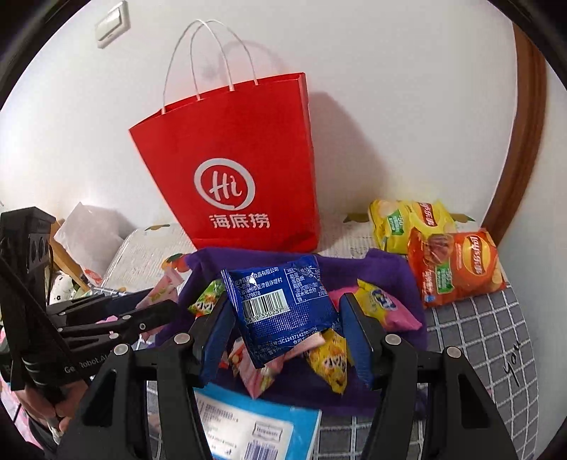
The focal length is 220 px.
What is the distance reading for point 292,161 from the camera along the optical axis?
238 millimetres

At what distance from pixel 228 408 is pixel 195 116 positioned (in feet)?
1.020

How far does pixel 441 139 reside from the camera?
0.296 meters

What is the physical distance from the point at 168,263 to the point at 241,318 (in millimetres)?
380

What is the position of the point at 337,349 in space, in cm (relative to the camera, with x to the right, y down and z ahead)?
(5.4, 11.7, 21.0)

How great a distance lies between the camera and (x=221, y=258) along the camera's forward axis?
35.3 cm

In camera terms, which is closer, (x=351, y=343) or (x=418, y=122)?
(x=351, y=343)

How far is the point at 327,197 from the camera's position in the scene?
41.6cm

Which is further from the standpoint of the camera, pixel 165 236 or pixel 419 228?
pixel 165 236

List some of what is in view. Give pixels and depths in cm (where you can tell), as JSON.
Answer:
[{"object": "purple cloth", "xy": [383, 268], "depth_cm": 28.6}, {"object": "grey checked mat", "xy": [489, 335]}, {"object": "blue snack packet", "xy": [279, 304], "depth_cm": 10.2}, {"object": "light blue box", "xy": [254, 424], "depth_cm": 15.3}]

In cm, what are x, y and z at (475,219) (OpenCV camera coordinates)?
(48.4, -5.5, 40.7)

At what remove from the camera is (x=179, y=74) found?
0.815 feet

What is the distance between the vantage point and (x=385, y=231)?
321mm

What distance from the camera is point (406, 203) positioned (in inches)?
13.47

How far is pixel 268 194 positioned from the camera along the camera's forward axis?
10.77 inches

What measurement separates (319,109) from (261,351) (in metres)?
0.335

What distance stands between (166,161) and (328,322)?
0.885 feet
